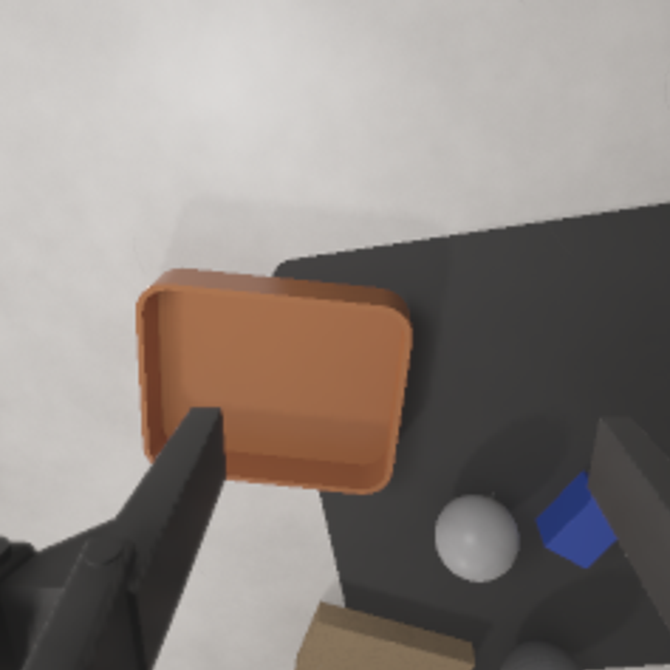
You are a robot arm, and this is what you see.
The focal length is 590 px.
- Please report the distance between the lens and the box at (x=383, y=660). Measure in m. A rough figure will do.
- I'd estimate 0.48 m.
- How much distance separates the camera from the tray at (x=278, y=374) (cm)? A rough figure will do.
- The depth is 40 cm.
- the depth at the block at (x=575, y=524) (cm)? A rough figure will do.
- The depth is 40 cm.
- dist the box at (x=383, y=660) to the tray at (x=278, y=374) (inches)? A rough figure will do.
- I'd say 10 in.
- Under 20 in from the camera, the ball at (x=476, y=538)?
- yes
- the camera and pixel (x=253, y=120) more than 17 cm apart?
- yes
